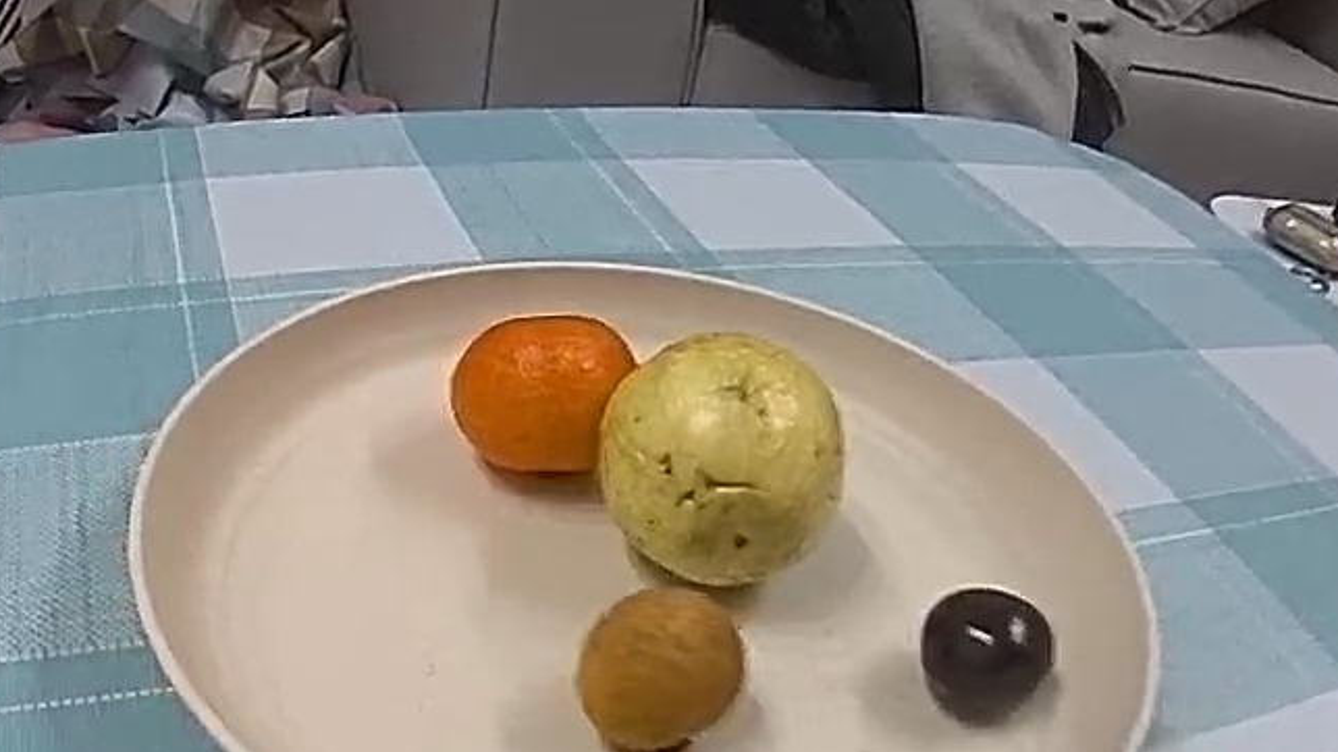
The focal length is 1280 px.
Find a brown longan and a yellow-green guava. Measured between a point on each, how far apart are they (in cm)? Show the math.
Brown longan: pixel (661, 674), depth ≈ 20.7 cm
Yellow-green guava: pixel (724, 462), depth ≈ 22.7 cm
Difference in the image plane ≈ 3.8 cm
Depth difference = 22.7 - 20.7 = 2.0 cm
Total distance = sqrt(difference in the image plane^2 + depth difference^2) = sqrt(3.8^2 + 2.0^2) = 4.3 cm
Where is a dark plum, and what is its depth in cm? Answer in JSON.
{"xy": [989, 653], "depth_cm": 22.0}
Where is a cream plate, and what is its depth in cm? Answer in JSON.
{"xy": [325, 669], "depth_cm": 22.9}
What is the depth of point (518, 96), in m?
0.986
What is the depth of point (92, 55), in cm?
137.3
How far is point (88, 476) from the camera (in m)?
0.275
